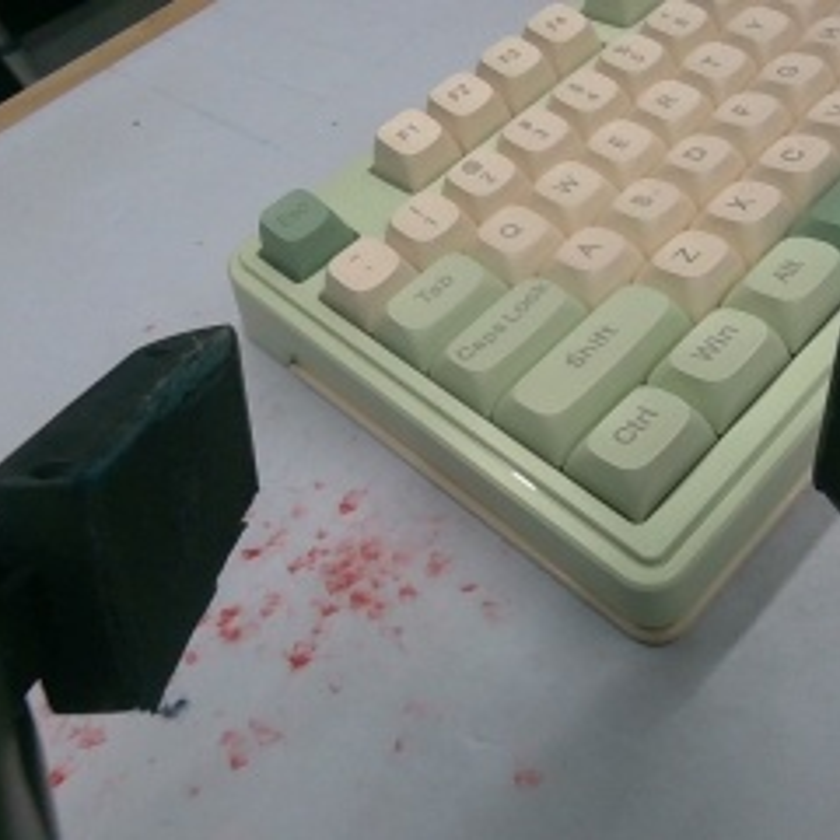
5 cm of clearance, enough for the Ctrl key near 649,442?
Yep.
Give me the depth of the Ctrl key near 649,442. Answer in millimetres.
I'd say 131 mm.
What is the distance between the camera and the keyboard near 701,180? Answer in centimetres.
The keyboard near 701,180 sits about 16.9 cm away.
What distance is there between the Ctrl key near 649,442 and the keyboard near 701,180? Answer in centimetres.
Straight line: 7.2 cm.
